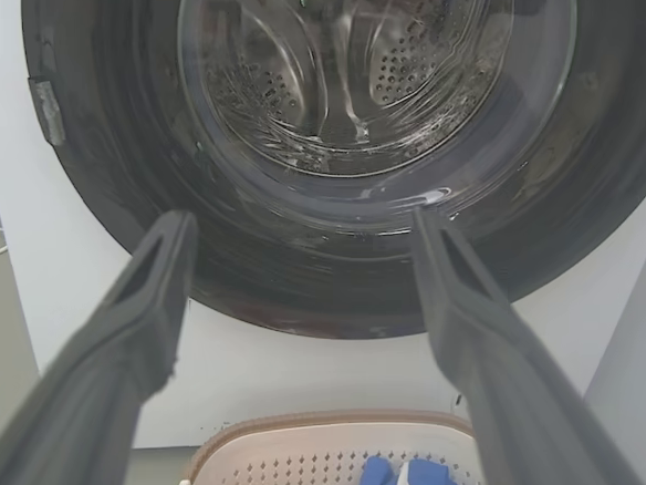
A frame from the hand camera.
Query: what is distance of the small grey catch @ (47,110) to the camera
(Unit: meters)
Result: 0.369 meters.
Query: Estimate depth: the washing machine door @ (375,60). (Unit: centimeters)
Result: 44.9 centimeters.
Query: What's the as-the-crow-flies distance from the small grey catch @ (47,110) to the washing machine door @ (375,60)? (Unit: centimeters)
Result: 25.8 centimeters.
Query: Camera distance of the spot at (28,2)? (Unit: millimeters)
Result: 336 millimeters.
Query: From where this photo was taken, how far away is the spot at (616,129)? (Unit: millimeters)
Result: 421 millimeters.
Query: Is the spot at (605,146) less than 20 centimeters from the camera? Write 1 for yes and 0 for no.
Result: 0
